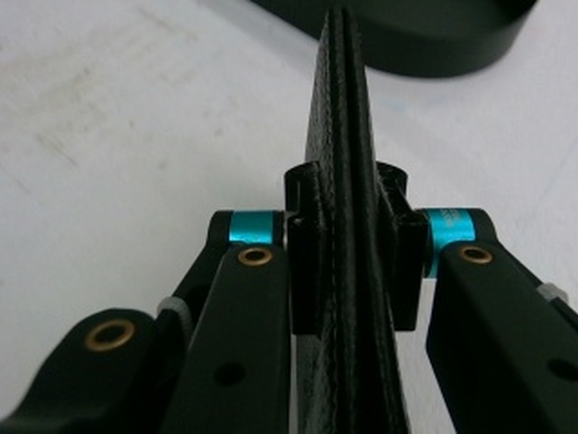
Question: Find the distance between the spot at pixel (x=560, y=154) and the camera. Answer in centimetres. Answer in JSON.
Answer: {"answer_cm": 20.5}

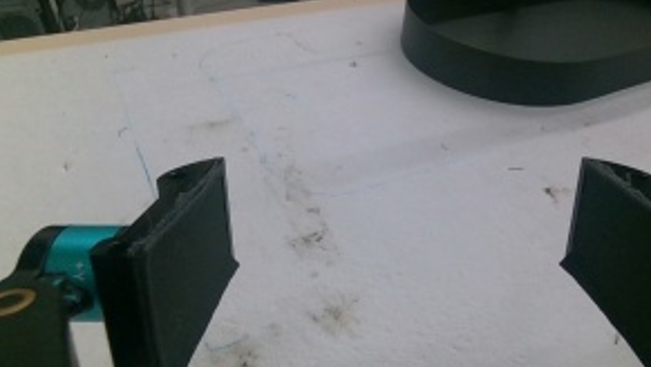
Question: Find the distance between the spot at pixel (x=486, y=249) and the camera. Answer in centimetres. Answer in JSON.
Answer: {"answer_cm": 20.2}

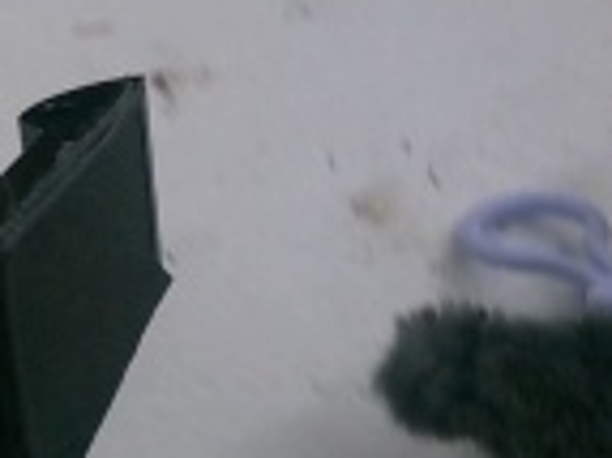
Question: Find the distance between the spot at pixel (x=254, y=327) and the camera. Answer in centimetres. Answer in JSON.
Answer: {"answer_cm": 16.1}

